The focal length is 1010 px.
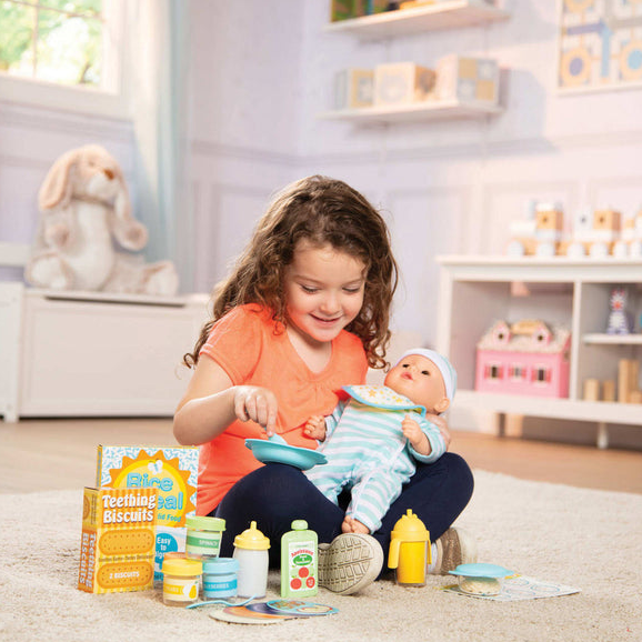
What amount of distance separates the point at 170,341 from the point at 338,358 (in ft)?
7.81

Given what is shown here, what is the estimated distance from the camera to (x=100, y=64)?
417cm

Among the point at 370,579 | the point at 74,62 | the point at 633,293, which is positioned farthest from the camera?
the point at 74,62

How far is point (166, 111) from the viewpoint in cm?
405

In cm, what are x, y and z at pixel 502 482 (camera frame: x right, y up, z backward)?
(42, -38, -235)

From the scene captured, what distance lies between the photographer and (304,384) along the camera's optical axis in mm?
1391

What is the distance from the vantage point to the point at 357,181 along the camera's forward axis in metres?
4.39

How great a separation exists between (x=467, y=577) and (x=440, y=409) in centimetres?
25

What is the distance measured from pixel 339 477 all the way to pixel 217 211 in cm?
323

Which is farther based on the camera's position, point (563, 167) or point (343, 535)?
point (563, 167)

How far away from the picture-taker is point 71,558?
1.39m

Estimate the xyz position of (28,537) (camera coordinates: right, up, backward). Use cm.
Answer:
(-44, -33, -152)

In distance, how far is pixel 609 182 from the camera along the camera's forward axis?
3.59 meters

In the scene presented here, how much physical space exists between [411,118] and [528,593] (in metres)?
3.09

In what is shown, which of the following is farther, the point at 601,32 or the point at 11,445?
the point at 601,32

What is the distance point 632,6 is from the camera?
3.49 meters

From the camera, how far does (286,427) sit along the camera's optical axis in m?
1.35

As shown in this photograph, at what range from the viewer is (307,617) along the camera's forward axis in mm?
1099

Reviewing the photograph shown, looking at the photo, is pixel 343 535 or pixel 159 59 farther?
pixel 159 59

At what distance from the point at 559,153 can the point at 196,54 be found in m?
1.64

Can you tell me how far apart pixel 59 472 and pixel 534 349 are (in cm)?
181

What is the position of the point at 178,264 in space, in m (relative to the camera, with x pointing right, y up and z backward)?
(-0.59, 0.23, -4.16)

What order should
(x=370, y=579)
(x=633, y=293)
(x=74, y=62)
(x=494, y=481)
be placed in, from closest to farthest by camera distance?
(x=370, y=579)
(x=494, y=481)
(x=633, y=293)
(x=74, y=62)
